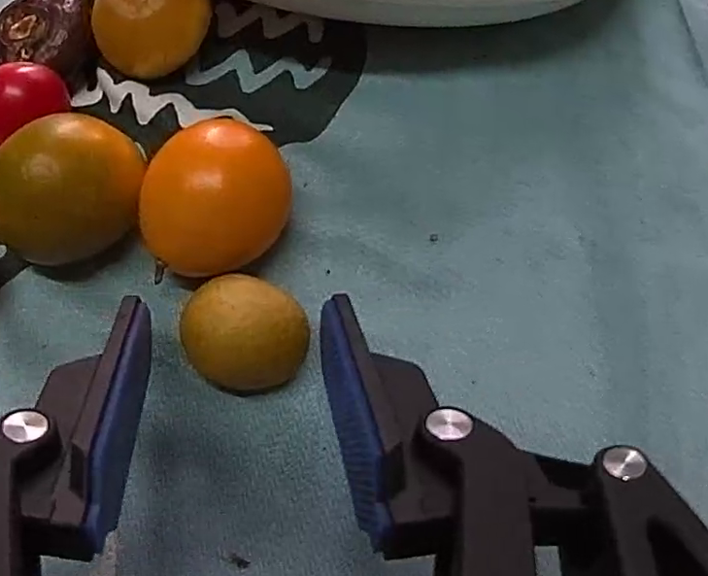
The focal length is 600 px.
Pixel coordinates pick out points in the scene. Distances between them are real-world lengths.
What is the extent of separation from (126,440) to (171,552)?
0.129ft

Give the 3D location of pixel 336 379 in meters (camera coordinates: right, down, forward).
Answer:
(-0.003, 0.017, 0.110)

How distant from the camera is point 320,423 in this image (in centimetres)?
13.3

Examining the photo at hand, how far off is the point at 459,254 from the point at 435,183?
0.93 inches

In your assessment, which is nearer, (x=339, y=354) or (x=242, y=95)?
(x=339, y=354)

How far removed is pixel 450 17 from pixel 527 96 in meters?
0.04

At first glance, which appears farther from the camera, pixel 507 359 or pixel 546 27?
pixel 546 27

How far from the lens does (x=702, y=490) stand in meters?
0.13

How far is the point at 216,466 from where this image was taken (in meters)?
0.13

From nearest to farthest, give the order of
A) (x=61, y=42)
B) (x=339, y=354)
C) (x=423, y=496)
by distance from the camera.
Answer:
(x=423, y=496), (x=339, y=354), (x=61, y=42)

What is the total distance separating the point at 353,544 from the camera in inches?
4.76

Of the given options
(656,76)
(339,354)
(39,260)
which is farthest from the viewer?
(656,76)

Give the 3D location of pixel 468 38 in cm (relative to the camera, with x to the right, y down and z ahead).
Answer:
(4.3, -8.5, 19.5)

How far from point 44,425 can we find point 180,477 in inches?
2.09

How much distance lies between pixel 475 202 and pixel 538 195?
0.02 metres

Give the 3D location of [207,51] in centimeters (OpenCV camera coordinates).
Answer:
(-4.9, -7.9, 18.6)

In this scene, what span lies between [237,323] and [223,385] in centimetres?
1.6

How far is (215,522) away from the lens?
0.395 ft

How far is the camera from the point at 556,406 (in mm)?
138

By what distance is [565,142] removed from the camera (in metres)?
0.18

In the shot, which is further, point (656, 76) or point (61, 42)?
point (656, 76)

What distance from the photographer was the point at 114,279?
0.14m

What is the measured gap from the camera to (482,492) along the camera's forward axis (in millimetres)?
75
